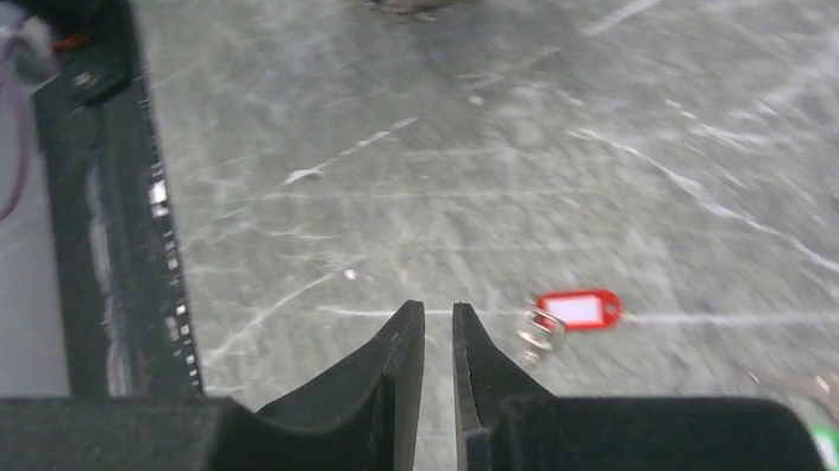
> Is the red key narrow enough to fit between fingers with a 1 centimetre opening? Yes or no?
No
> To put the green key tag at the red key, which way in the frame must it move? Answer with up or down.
up
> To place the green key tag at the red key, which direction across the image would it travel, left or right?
left
